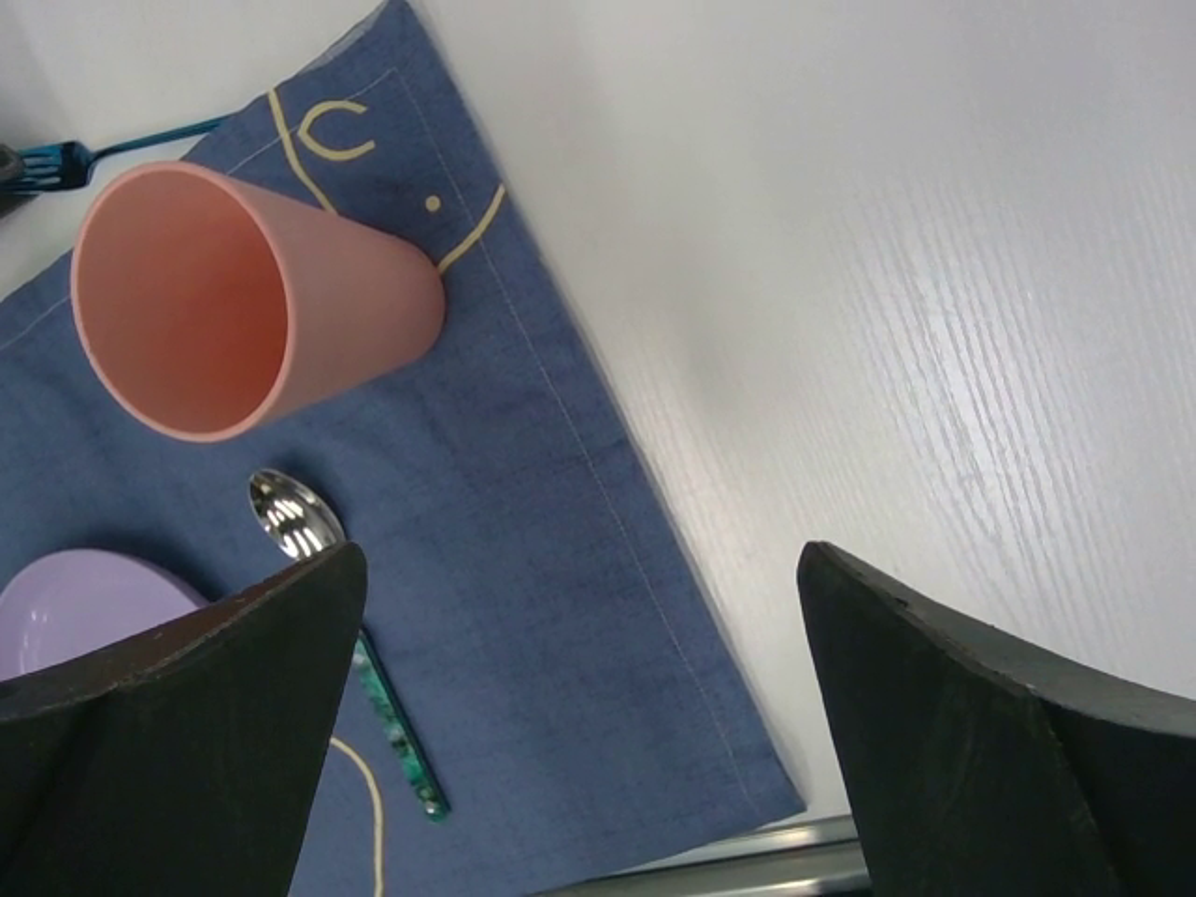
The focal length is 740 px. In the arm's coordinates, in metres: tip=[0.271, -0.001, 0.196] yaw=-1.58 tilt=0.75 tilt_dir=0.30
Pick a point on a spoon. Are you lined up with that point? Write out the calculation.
Spoon: pixel (296, 518)
Spot straight below the gripper: (698, 436)
Gap right in the picture ≈ -0.199 m
Gap up in the picture ≈ -0.048 m
Picture right, in the arm's axes = (cos(yaw), sin(yaw)) = (cos(-1.58), sin(-1.58)) = (-0.009, -1.000)
Picture up, in the arm's axes = (-sin(yaw), cos(yaw)) = (1.000, -0.009)
Move = gap right × picture right + gap up × picture up = -0.199 × (-0.009, -1.000) + (-0.048) × (1.000, -0.009) = (-0.046, 0.199) m
Target = tip + move = (0.271, -0.001) + (-0.046, 0.199) = (0.225, 0.198) m
Length of the move = √((-0.046)² + 0.199²) = 0.204 m
Lined up (within 0.02 m)? 0.204 ≥ 0.02, so no
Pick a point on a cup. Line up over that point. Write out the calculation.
Cup: pixel (230, 303)
Spot straight below the gripper: (698, 436)
Gap right in the picture ≈ -0.182 m
Gap up in the picture ≈ 0.055 m
Picture right, in the arm's axes = (cos(yaw), sin(yaw)) = (cos(-1.58), sin(-1.58)) = (-0.009, -1.000)
Picture up, in the arm's axes = (-sin(yaw), cos(yaw)) = (1.000, -0.009)
Move = gap right × picture right + gap up × picture up = -0.182 × (-0.009, -1.000) + 0.055 × (1.000, -0.009) = (0.057, 0.182) m
Target = tip + move = (0.271, -0.001) + (0.057, 0.182) = (0.328, 0.181) m
Length of the move = √(0.057² + 0.182²) = 0.191 m
Lined up already (within 0.02 m)? 0.191 ≥ 0.02, so no
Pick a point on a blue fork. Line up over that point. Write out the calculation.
Blue fork: pixel (60, 167)
Spot straight below the gripper: (698, 436)
Gap right in the picture ≈ -0.341 m
Gap up in the picture ≈ 0.131 m
Picture right, in the arm's axes = (cos(yaw), sin(yaw)) = (cos(-1.58), sin(-1.58)) = (-0.009, -1.000)
Picture up, in the arm's axes = (-sin(yaw), cos(yaw)) = (1.000, -0.009)
Move = gap right × picture right + gap up × picture up = -0.341 × (-0.009, -1.000) + 0.131 × (1.000, -0.009) = (0.134, 0.340) m
Target = tip + move = (0.271, -0.001) + (0.134, 0.340) = (0.405, 0.339) m
Length of the move = √(0.134² + 0.340²) = 0.365 m
Lined up already (within 0.02 m)? 0.365 ≥ 0.02, so no
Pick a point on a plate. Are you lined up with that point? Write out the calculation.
Plate: pixel (81, 598)
Spot straight below the gripper: (698, 436)
Gap right in the picture ≈ -0.358 m
Gap up in the picture ≈ -0.111 m
Picture right, in the arm's axes = (cos(yaw), sin(yaw)) = (cos(-1.58), sin(-1.58)) = (-0.009, -1.000)
Picture up, in the arm's axes = (-sin(yaw), cos(yaw)) = (1.000, -0.009)
Move = gap right × picture right + gap up × picture up = -0.358 × (-0.009, -1.000) + (-0.111) × (1.000, -0.009) = (-0.108, 0.359) m
Target = tip + move = (0.271, -0.001) + (-0.108, 0.359) = (0.163, 0.358) m
Length of the move = √((-0.108)² + 0.359²) = 0.375 m
Lined up (within 0.02 m)? 0.375 ≥ 0.02, so no
